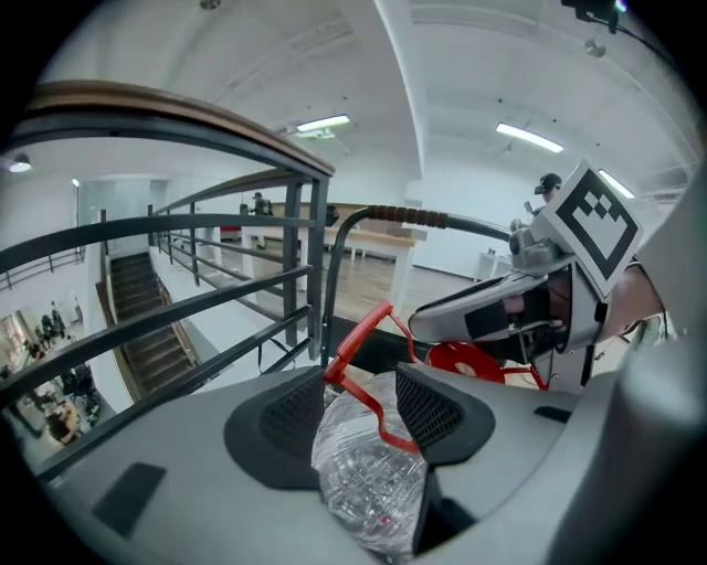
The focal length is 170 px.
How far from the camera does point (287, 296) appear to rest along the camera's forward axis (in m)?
0.806

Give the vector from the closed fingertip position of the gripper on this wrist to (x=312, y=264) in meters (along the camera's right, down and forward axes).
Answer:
(-0.194, -0.127, 0.579)

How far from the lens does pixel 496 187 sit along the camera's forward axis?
113.29 inches

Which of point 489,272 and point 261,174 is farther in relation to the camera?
point 489,272

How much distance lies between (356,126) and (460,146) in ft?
8.034

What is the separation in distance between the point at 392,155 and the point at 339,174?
59.91 inches

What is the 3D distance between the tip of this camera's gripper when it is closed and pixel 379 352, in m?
0.370

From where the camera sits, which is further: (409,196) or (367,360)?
(409,196)

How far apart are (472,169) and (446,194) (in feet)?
2.904

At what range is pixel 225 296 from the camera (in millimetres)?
349

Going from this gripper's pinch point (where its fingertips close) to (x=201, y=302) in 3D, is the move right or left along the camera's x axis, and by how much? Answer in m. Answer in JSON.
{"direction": "left", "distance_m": 0.349}

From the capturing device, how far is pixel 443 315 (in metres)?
0.130

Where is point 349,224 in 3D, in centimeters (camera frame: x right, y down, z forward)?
(-1.9, -15.6, 44.4)

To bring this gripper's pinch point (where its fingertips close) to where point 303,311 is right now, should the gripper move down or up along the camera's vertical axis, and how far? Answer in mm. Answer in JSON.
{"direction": "down", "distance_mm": 74}

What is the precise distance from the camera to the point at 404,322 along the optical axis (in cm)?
152.6

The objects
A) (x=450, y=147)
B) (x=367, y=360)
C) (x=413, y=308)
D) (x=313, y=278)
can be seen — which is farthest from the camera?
(x=450, y=147)

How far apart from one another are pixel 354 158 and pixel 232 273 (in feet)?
14.649

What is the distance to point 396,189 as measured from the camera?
3839 millimetres

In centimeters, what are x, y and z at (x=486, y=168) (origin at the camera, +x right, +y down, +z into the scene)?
(298.6, -261.7, 284.3)

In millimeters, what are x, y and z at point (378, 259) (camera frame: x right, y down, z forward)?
(598, -603, 4547)

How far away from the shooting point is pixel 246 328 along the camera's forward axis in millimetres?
1012

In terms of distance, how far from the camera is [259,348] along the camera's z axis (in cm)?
83.0

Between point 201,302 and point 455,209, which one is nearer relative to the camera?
point 201,302

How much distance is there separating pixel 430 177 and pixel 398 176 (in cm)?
78.1

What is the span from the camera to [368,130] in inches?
124.19

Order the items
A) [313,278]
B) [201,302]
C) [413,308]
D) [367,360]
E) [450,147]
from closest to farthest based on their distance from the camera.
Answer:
[201,302]
[367,360]
[313,278]
[413,308]
[450,147]

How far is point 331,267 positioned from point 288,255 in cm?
37.8
